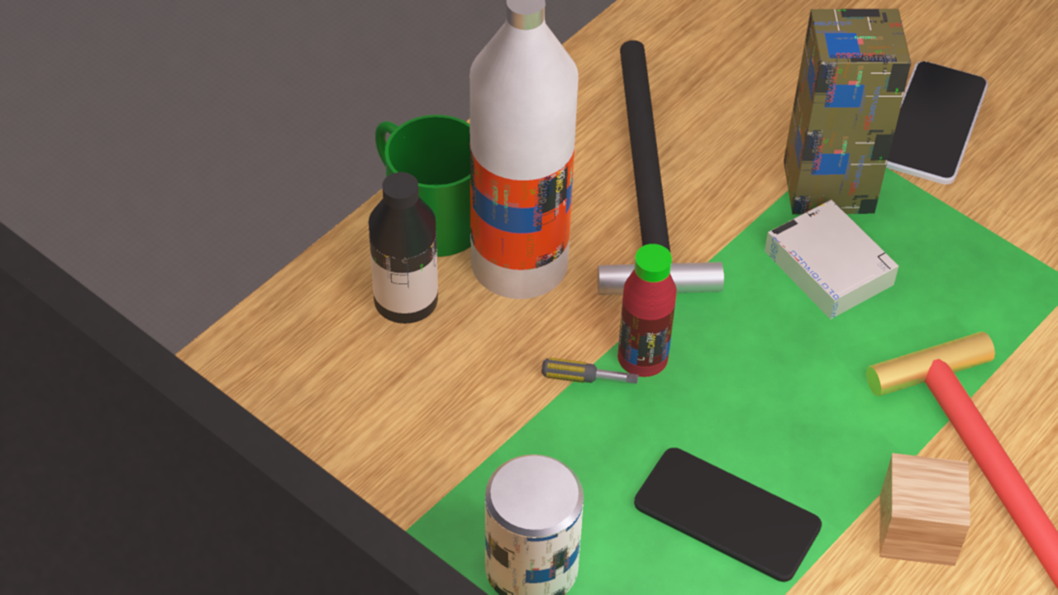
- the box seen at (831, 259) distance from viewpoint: 1.67 meters
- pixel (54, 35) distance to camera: 2.80 meters
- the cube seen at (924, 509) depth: 1.46 meters
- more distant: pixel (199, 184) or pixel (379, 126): pixel (199, 184)
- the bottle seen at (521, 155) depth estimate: 1.52 meters
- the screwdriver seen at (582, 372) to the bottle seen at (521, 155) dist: 0.20 meters
